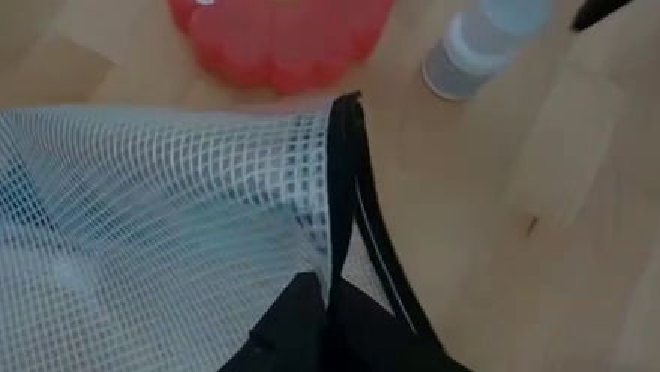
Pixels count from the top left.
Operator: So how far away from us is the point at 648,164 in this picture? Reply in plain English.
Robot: Looking through the camera, the point at 648,164 is about 0.295 m away.
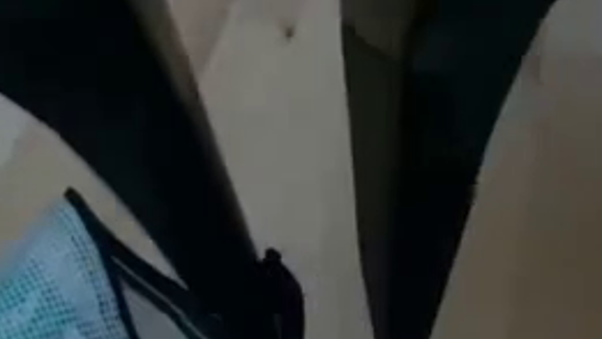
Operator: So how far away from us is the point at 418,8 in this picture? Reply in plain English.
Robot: Looking through the camera, the point at 418,8 is about 0.096 m away.
